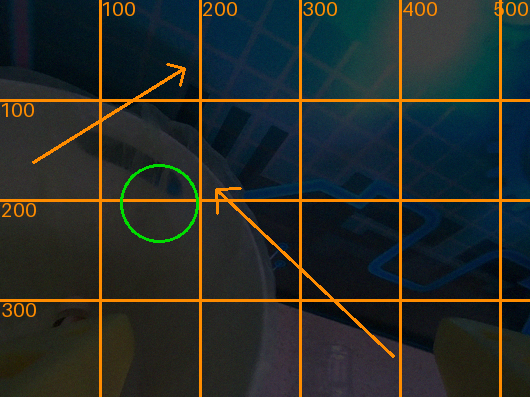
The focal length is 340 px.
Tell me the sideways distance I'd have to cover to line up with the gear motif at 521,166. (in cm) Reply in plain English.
25.1 cm right, more or less.

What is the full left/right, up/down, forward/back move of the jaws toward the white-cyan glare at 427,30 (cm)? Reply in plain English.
Shift 11.2 cm right, 7.7 cm up and 23.4 cm forward.

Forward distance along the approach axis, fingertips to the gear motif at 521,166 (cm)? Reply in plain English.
Still 27.3 cm.

